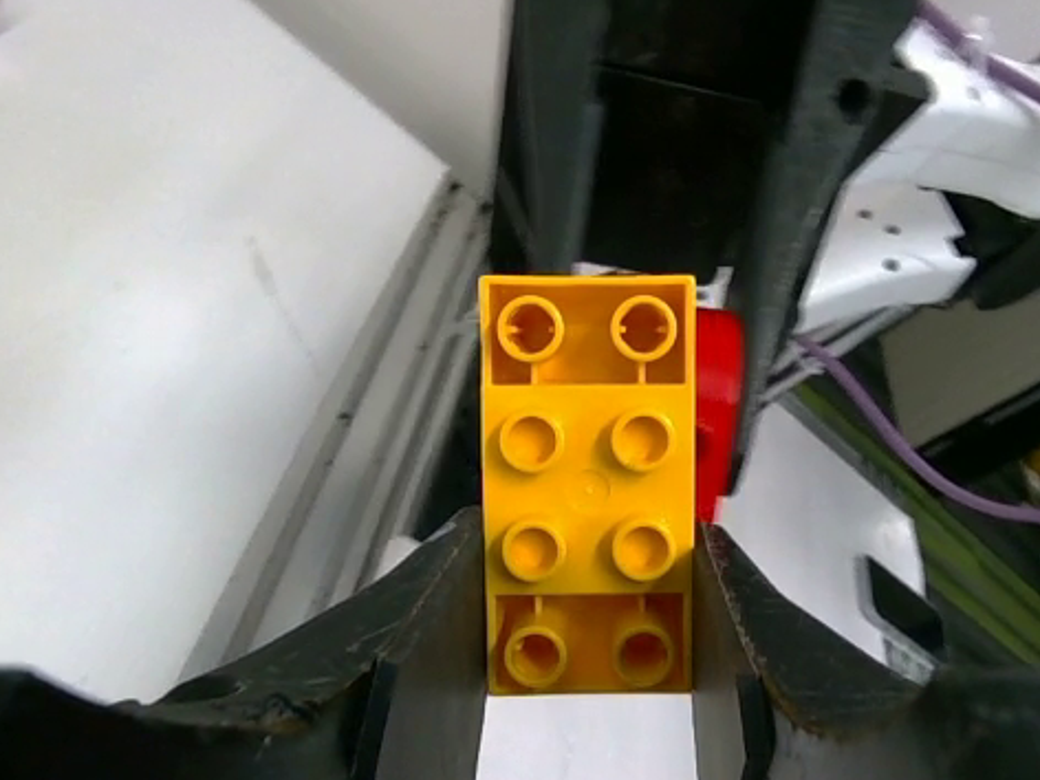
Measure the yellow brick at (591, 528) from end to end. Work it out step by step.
Real span ≈ 6.5 cm
Opposite edges: (588, 279), (593, 693)
Span in pixels = √((593 − 588)² + (693 − 279)²) = 414 px
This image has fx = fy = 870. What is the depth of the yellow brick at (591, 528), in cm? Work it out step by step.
Depth = focal length × real span / span in pixels = 870 × 6.5 / 414 = 13.7 cm
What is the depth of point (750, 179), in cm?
20.4
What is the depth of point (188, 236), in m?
0.491
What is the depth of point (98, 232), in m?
0.451
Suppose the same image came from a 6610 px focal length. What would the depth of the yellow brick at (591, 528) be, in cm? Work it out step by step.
Depth = focal length × real span / span in pixels = 6610 × 6.5 / 414 = 103.8 cm
